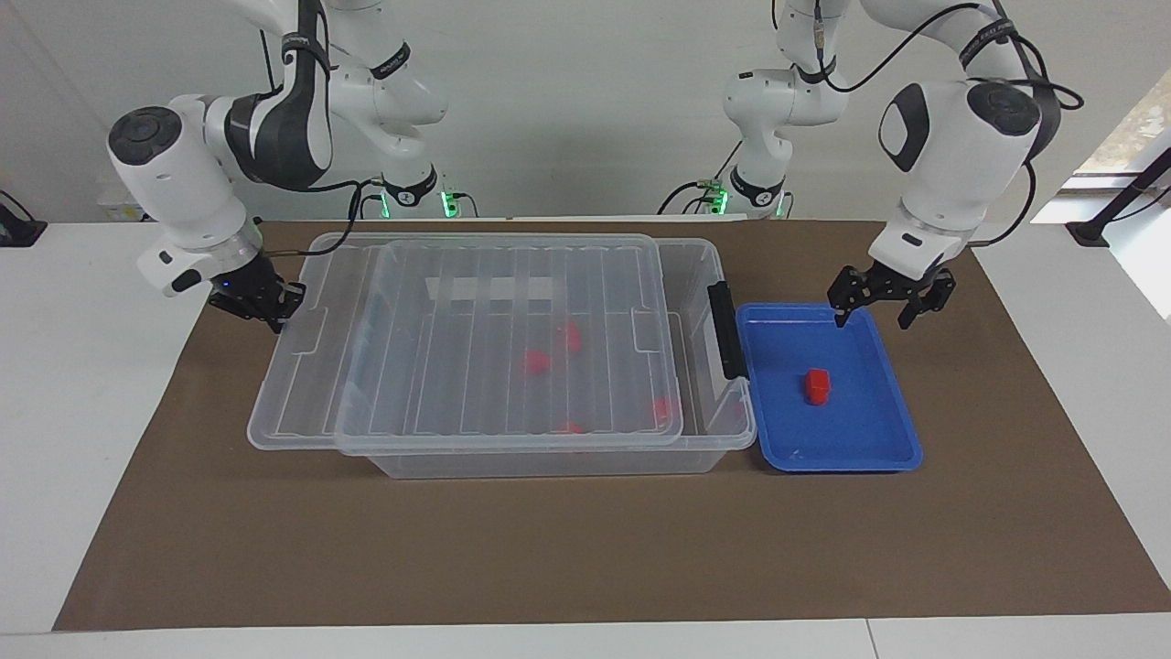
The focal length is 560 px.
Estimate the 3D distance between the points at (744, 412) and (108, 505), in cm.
97.1
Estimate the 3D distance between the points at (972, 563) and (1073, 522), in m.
0.199
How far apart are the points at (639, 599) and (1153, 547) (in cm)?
80.2
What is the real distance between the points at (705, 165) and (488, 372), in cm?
137.5
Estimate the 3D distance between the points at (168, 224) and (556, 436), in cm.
50.4
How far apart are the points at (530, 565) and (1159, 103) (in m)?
2.411
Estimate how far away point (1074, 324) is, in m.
1.119
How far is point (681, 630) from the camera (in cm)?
77.9
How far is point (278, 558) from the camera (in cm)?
82.6
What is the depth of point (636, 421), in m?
0.775
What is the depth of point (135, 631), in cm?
76.7
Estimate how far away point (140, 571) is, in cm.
80.8
